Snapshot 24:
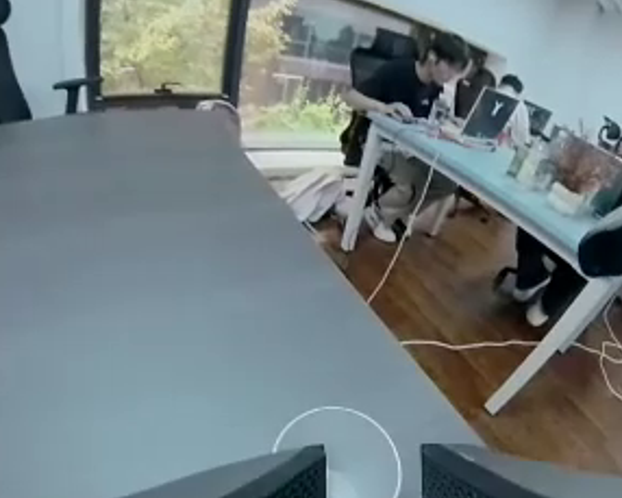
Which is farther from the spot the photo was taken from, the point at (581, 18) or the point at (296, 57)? the point at (581, 18)
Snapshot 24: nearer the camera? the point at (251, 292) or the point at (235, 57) the point at (251, 292)
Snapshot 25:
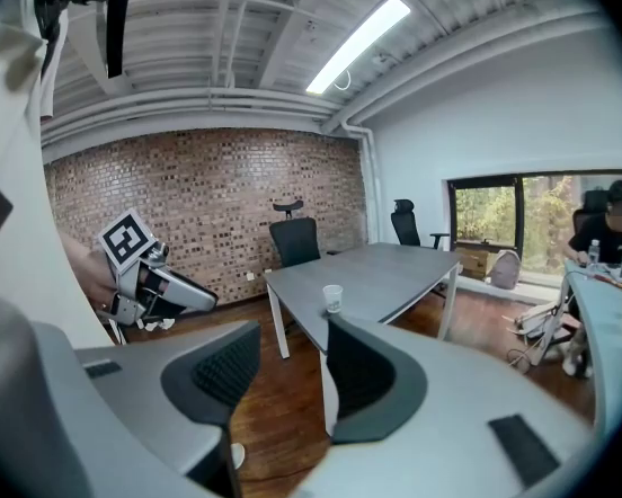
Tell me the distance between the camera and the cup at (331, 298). 0.61 meters
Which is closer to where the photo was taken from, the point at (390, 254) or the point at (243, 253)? the point at (390, 254)
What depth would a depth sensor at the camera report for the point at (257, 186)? 1.98 meters
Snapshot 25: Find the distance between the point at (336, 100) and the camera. 2.23 meters
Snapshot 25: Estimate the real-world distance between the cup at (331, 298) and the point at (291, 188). 1.90 meters
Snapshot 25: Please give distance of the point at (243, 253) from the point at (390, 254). 1.64 meters
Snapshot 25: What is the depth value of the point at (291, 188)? 2.19 meters
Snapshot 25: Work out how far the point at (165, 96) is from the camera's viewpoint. 0.93 meters
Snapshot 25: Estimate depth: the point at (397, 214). 1.76 meters
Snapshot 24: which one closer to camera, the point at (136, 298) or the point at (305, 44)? the point at (136, 298)
